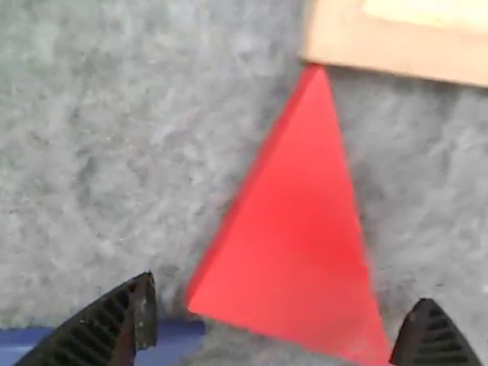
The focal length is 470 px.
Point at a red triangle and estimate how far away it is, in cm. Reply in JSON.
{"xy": [283, 273], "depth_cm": 12.2}
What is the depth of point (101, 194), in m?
0.120
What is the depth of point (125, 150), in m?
0.115
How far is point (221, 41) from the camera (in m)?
0.105
